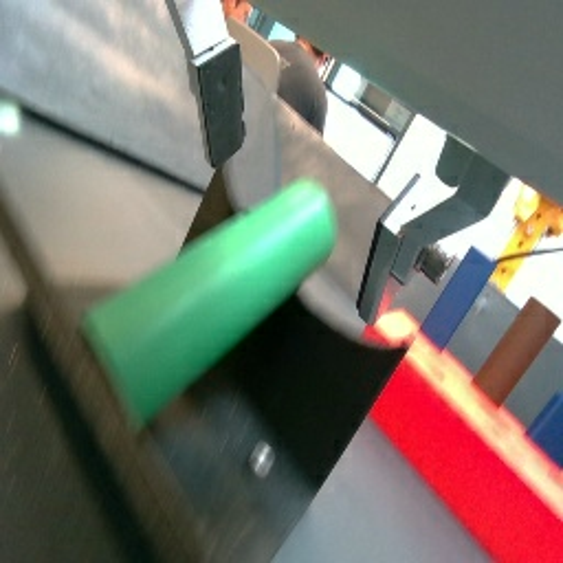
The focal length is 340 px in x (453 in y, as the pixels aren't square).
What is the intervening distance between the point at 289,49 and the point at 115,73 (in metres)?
1.395

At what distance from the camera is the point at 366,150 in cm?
241.8

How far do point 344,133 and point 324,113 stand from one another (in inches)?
37.38

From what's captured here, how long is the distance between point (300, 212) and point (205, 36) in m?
0.076

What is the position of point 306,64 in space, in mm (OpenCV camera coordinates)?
(142, -730, 1533)

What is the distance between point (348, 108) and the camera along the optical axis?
2.504 metres

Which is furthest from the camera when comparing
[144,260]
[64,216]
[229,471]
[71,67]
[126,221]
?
[71,67]

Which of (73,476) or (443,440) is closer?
(73,476)

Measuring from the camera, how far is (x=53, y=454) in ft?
0.336

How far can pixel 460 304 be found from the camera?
1.310 feet

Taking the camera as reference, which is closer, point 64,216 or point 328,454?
point 328,454

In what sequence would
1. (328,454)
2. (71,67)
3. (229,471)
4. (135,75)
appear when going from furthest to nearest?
(135,75) → (71,67) → (328,454) → (229,471)

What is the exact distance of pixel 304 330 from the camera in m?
0.160

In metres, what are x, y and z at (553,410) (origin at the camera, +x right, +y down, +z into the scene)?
(0.298, 0.103, 0.364)

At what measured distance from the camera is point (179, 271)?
0.113m

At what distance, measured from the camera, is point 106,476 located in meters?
0.108

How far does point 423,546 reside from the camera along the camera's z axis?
7.73 inches

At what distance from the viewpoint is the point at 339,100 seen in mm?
2514

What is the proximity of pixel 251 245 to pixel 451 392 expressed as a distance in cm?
22.6

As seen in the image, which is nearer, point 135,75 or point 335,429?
point 335,429

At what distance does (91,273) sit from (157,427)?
85 millimetres

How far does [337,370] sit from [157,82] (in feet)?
1.130

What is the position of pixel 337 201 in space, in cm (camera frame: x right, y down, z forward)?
(11.0, -10.7, 60.8)
